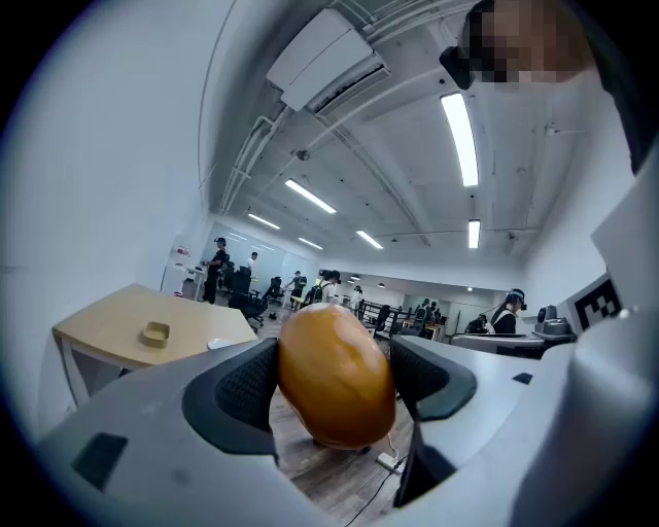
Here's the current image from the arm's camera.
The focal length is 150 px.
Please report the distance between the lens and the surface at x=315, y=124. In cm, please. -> around 190.6 centimetres
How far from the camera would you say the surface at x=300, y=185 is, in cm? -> around 245.6 centimetres
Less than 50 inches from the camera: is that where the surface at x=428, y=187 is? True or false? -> false
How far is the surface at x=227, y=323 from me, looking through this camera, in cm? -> around 92.9 centimetres
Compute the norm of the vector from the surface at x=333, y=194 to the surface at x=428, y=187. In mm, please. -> around 2180 millimetres
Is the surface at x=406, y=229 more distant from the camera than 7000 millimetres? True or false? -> false
